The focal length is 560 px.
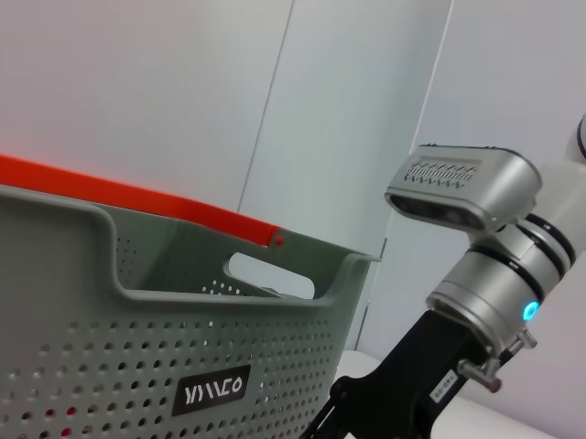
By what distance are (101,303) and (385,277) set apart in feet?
2.51

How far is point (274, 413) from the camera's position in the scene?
1.243ft

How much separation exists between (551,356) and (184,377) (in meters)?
0.69

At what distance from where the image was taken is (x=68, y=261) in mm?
233

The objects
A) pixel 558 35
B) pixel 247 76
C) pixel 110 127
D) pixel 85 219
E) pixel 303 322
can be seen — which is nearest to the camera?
pixel 85 219

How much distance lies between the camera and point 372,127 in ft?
2.80

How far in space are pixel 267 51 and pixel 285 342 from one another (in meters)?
0.40

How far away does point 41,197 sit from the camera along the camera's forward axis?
0.22m

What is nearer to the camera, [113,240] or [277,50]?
[113,240]

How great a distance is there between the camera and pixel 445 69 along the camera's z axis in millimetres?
943

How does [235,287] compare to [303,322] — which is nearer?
[303,322]

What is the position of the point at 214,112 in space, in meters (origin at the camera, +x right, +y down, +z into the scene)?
(-0.080, -0.122, 0.614)

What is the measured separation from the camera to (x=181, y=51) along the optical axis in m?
0.56

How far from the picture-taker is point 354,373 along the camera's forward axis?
840 mm

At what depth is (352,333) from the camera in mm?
968

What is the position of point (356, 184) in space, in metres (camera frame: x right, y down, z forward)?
(0.107, -0.061, 0.858)

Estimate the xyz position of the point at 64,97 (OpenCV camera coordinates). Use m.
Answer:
(-0.193, -0.110, 0.488)

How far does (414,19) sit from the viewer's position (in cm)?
87.1

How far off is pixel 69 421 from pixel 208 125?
0.41 meters

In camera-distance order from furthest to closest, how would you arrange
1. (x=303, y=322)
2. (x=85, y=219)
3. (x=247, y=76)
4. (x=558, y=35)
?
1. (x=558, y=35)
2. (x=247, y=76)
3. (x=303, y=322)
4. (x=85, y=219)

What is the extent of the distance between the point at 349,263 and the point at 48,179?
27.6 centimetres

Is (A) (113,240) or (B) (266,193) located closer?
(A) (113,240)

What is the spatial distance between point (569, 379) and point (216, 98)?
63.5cm
